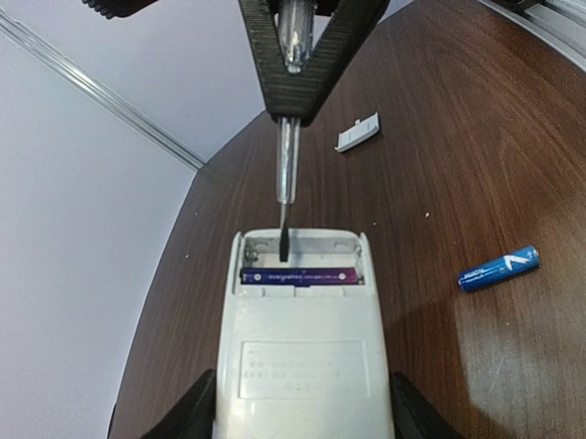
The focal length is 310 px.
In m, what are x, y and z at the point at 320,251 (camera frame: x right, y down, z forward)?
(0.008, 0.009, 0.124)

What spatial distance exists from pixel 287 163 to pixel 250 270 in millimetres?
41

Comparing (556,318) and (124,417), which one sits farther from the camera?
(124,417)

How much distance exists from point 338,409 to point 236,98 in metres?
0.70

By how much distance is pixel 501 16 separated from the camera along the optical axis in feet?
0.73

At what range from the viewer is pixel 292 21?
93 mm

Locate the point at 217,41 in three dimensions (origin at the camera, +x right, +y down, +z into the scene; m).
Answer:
(-0.175, -0.392, 0.548)

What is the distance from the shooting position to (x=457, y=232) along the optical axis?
0.542 feet

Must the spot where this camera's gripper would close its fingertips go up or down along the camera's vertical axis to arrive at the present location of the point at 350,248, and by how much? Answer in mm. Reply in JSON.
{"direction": "up", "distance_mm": 45}

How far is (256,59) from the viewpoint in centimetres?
9.4

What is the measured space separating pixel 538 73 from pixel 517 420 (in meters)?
0.23

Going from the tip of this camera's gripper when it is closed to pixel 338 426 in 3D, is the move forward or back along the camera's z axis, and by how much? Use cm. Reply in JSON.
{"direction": "back", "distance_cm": 2.0}

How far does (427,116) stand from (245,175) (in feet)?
1.01

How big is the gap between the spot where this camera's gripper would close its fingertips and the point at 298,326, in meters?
0.02

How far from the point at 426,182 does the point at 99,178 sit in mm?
672

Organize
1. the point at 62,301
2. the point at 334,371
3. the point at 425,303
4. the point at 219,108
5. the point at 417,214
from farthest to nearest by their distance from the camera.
the point at 219,108 > the point at 62,301 > the point at 417,214 > the point at 425,303 > the point at 334,371

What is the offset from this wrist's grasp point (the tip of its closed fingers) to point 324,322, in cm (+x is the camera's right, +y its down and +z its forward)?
(0.6, -2.3, 0.2)

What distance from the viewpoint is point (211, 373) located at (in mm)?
87

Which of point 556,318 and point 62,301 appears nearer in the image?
point 556,318

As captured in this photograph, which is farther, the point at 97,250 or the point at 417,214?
the point at 97,250

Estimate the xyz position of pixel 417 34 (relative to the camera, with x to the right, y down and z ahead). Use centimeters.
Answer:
(15.1, -25.3, 32.8)

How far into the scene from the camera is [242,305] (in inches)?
3.88

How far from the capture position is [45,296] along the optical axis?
1.384ft

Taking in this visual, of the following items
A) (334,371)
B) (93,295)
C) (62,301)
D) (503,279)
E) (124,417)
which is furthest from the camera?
(93,295)

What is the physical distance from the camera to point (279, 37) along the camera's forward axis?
94mm

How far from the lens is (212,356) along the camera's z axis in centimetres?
27.8

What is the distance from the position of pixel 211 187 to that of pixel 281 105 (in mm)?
521
